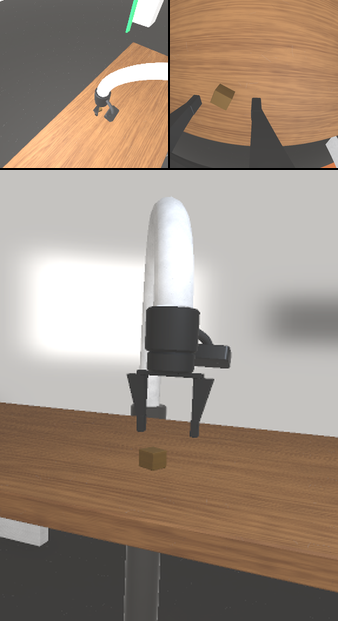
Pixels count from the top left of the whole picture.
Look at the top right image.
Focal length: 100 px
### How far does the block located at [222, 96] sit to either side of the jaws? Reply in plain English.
In the left-right direction, the block located at [222, 96] is displaced from the claw by 0.4 inches to the left.

